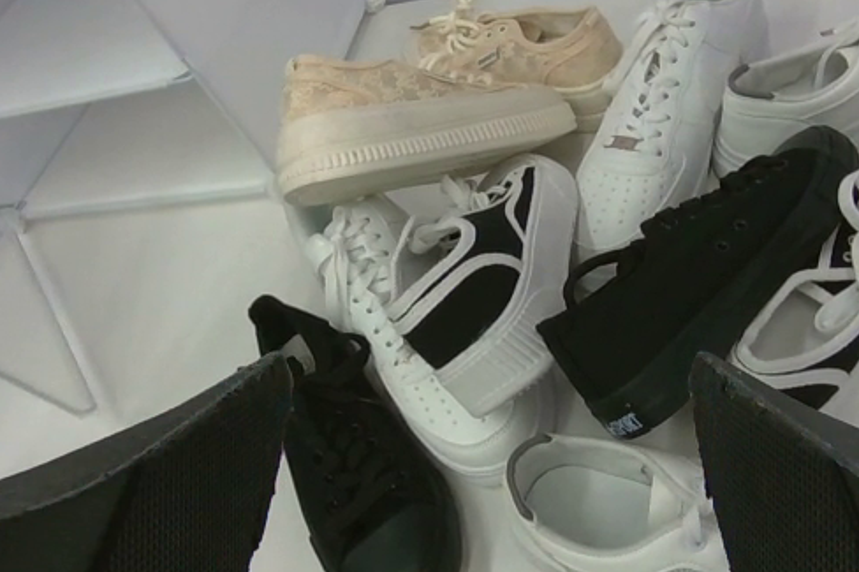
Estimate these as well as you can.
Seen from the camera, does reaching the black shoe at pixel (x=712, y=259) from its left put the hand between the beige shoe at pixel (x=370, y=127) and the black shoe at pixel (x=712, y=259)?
Yes
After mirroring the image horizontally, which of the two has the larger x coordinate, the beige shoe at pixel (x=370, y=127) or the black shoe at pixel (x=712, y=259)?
The beige shoe
